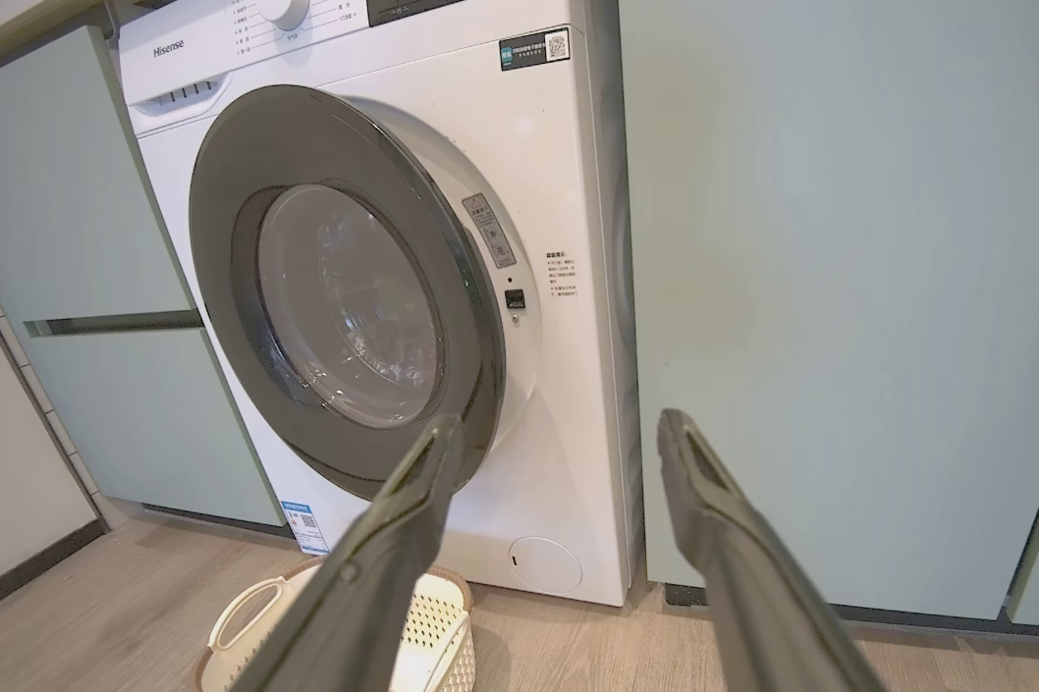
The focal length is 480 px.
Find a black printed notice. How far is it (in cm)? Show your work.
Location: (532, 50)
Edge pixels: (500, 56), (568, 43)
Apparent span = sqrt((568 - 500)^2 + (56 - 43)^2) = 69 px
Actual span ≈ 6.4 cm
Distance = focal length * actual span / apparent span = 480 * 6.4 / 69 = 44.5 cm
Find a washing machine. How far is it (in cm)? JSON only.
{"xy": [380, 131], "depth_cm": 43.6}
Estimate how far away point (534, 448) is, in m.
0.60
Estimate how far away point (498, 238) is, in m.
0.52
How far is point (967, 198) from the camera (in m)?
0.39
